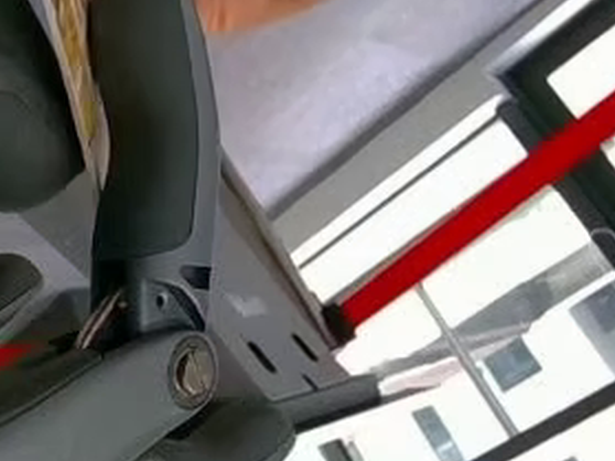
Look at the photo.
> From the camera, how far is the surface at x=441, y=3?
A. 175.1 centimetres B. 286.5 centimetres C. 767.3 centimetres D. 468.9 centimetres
B
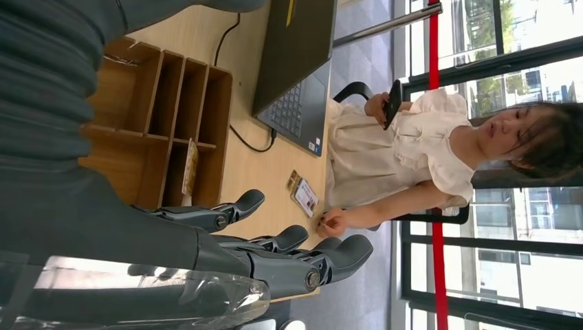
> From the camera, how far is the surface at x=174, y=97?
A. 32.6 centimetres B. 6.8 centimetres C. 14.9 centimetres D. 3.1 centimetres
A
